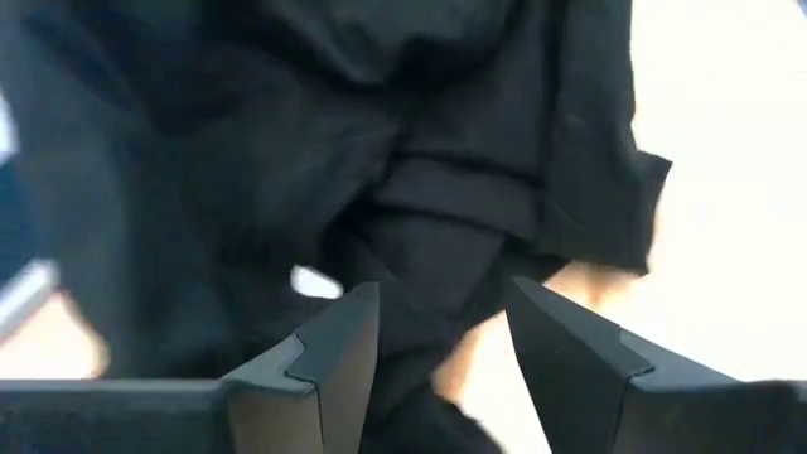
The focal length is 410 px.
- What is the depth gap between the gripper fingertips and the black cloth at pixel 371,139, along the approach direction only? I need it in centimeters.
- Still 8.8 cm.
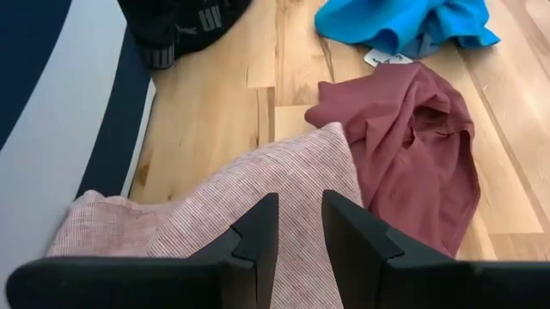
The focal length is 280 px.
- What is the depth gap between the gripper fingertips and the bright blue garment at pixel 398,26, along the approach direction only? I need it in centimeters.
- Still 22.5 cm.
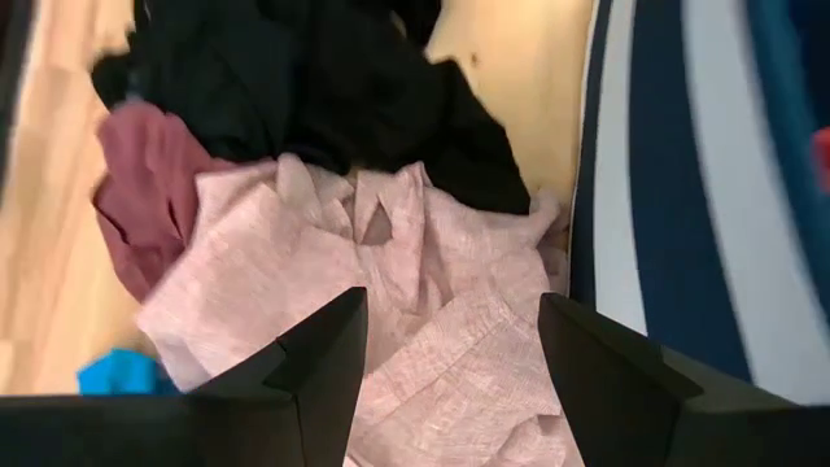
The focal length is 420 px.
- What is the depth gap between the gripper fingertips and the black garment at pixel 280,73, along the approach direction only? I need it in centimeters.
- Still 22.3 cm.
